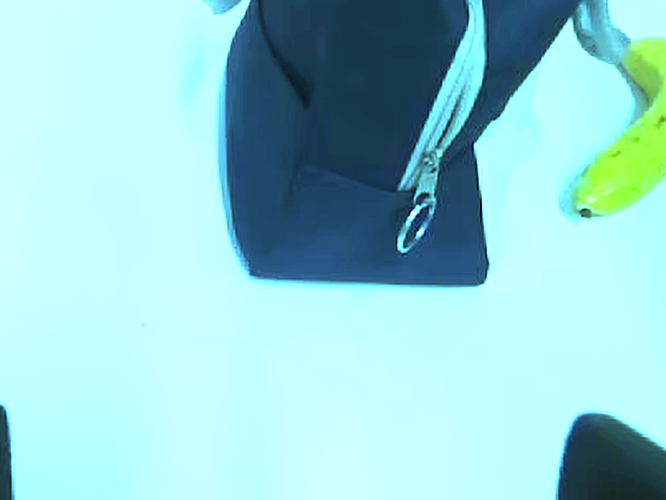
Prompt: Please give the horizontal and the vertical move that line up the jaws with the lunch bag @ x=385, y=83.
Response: Approximately 4.5 centimeters right and 1.9 centimeters up.

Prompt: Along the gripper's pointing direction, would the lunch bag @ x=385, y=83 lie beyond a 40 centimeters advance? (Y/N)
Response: N

